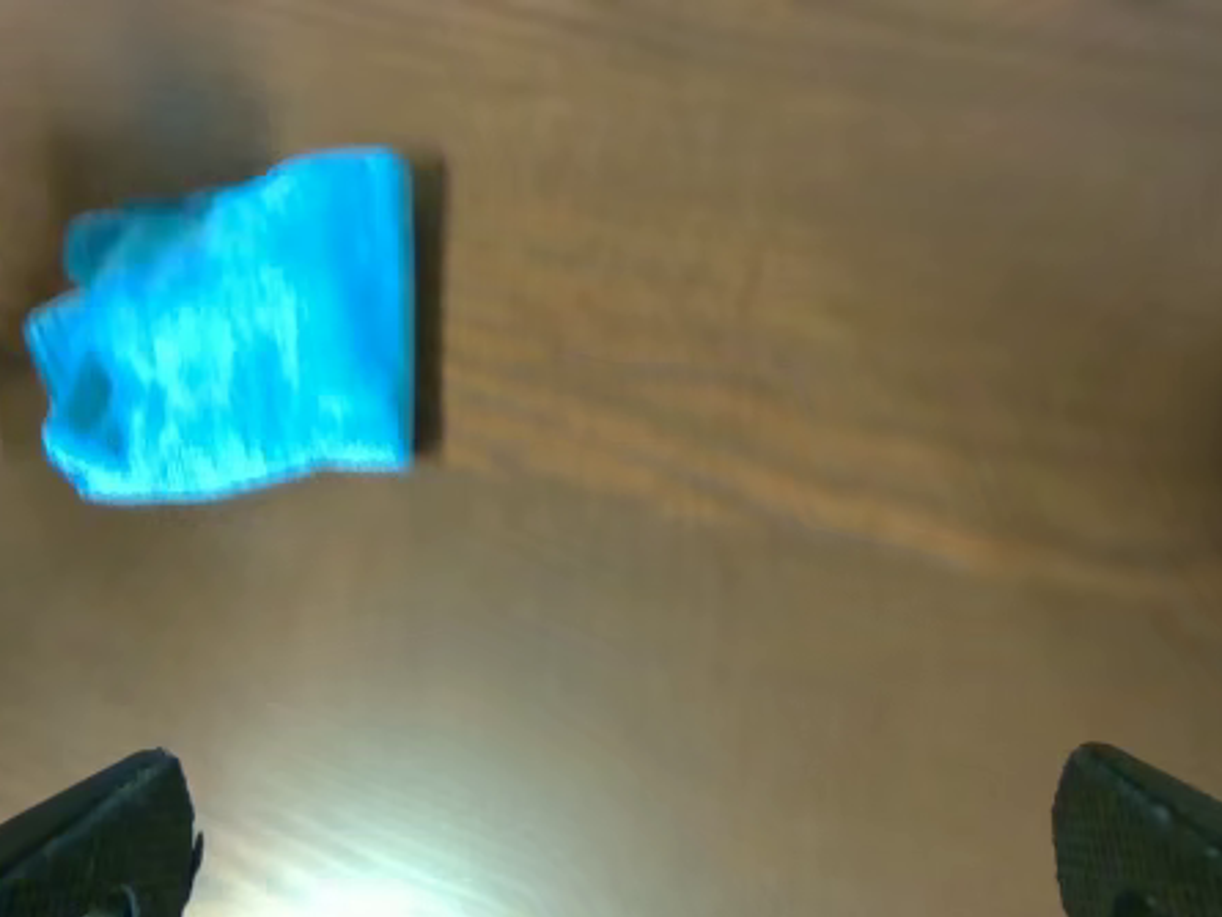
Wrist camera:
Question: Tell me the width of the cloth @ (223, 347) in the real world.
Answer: 16.1 cm

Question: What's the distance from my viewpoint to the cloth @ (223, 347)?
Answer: 35.1 cm

